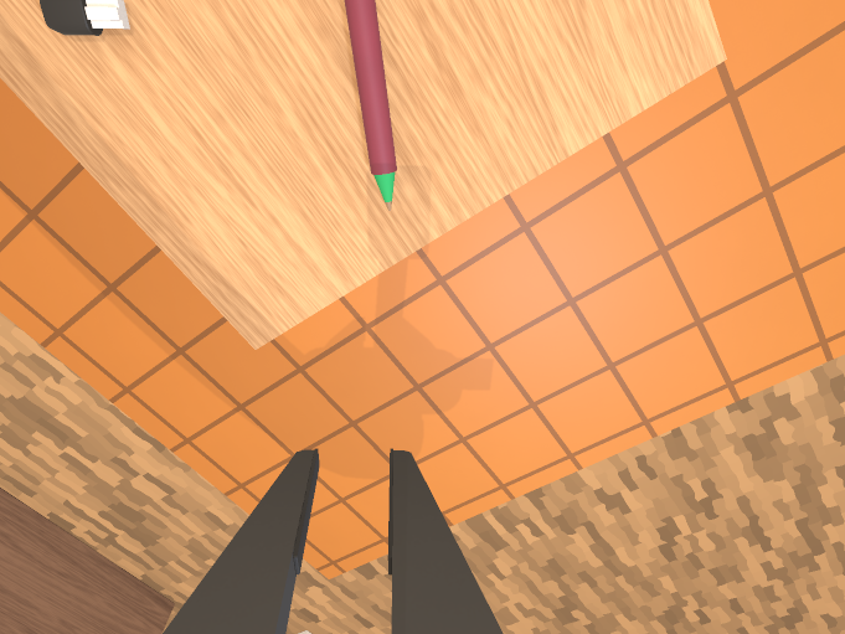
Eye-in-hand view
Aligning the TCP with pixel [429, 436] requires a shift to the right.
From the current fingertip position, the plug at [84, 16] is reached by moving 13 centimetres left, 10 centimetres up and 18 centimetres forward.
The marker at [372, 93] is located 19 centimetres from the end effector's fingertips.
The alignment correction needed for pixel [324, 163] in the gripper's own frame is 3 centimetres left and 3 centimetres up.
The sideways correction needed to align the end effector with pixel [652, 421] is 19 centimetres right.
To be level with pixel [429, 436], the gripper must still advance 19 centimetres.
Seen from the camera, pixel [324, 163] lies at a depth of 27 centimetres.
